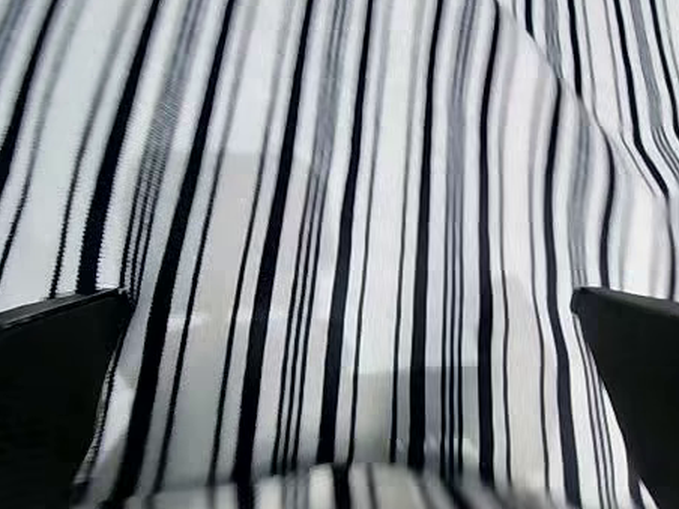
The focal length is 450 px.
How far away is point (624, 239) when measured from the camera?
0.535 feet

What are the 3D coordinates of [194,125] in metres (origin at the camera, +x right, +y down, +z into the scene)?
(-0.038, -0.034, 0.124)

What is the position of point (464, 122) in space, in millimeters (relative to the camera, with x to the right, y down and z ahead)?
(42, -45, 155)

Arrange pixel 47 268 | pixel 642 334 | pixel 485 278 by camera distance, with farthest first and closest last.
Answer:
pixel 485 278, pixel 47 268, pixel 642 334

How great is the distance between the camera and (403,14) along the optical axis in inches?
6.30

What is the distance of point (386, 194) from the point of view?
13.7 cm

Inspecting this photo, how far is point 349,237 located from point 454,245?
0.112 ft

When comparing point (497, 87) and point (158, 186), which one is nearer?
point (158, 186)

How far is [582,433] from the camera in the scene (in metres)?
0.126

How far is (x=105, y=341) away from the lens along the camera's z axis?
0.093 meters

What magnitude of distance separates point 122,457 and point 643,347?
0.340 ft

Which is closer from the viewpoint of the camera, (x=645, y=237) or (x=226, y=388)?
(x=226, y=388)

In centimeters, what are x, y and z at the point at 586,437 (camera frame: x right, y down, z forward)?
(7.0, 5.2, 12.6)

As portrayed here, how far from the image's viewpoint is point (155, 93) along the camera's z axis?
0.403 feet

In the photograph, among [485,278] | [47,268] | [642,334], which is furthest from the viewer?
[485,278]

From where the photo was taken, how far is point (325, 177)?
0.132 meters

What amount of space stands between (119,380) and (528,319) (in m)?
0.113

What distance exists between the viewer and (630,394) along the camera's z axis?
8.0 centimetres

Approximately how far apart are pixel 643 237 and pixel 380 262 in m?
0.109

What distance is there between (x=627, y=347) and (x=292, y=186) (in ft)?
0.288

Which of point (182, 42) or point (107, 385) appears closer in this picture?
point (107, 385)

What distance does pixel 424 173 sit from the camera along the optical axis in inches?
5.66

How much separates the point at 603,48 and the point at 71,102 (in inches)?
7.91
